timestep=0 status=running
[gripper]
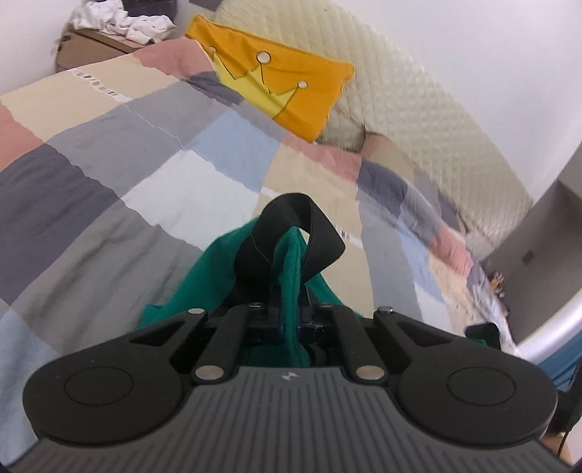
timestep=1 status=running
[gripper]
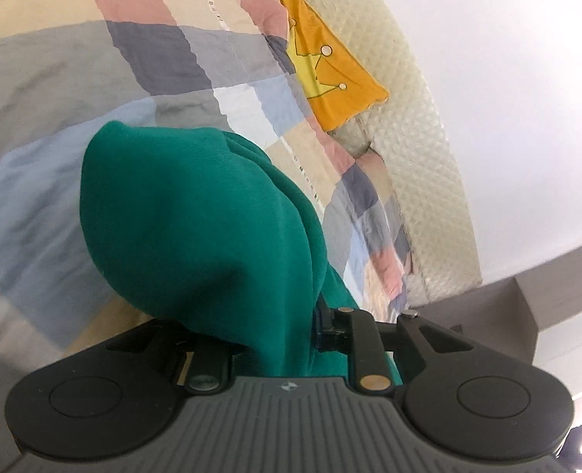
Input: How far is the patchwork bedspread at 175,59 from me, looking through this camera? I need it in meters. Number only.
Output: 0.396
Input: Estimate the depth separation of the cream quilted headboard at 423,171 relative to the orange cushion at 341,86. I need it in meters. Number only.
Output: 0.235
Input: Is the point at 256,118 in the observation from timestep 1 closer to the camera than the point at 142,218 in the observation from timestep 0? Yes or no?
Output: no
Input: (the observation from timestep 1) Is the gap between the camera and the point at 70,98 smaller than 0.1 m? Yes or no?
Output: no
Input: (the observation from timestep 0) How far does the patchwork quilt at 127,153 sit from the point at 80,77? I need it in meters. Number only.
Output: 0.293
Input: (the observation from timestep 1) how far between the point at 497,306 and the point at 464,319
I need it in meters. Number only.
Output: 0.245
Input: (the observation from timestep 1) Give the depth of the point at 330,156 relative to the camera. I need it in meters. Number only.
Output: 0.989
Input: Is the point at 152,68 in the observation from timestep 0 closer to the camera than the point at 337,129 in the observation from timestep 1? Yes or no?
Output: yes
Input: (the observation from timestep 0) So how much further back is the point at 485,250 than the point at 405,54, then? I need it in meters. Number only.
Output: 0.367
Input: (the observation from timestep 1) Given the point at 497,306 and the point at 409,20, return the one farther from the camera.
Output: point at 497,306
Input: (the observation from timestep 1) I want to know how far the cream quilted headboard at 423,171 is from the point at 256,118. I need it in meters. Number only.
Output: 0.975
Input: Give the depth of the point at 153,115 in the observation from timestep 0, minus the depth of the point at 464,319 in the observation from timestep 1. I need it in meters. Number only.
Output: -1.181
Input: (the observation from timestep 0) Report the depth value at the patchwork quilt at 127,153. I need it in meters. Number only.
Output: 0.341
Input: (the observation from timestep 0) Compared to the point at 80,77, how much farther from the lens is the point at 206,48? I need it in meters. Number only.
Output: 0.371
